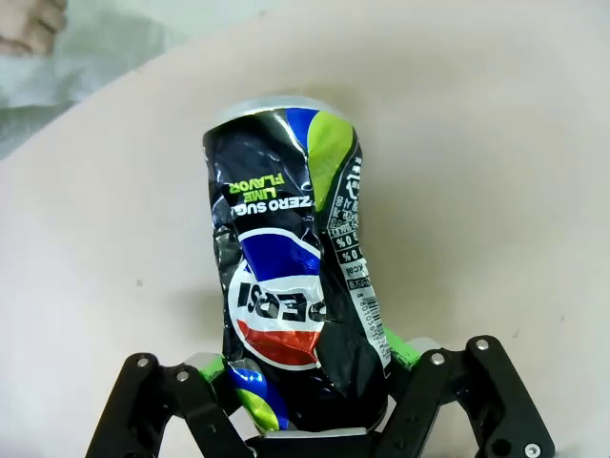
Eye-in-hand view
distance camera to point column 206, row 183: 146 millimetres
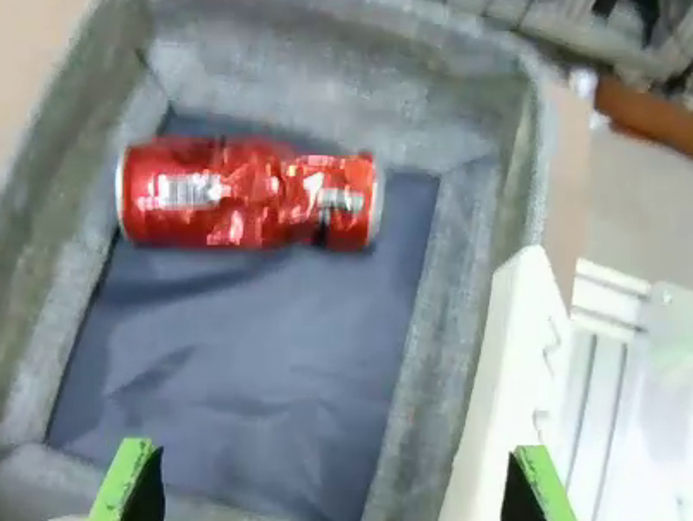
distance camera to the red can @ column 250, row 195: 301 millimetres
